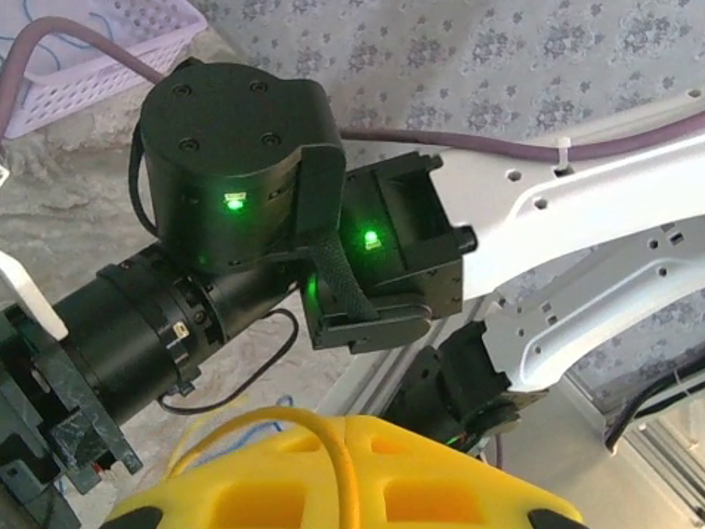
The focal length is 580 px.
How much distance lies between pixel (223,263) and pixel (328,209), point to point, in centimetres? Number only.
4.5
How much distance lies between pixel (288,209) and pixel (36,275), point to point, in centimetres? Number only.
30.7
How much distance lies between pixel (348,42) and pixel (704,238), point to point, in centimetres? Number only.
56.8
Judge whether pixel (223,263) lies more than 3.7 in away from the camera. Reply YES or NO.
YES
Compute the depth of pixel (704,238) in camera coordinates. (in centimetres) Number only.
35.0
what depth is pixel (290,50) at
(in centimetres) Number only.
82.7
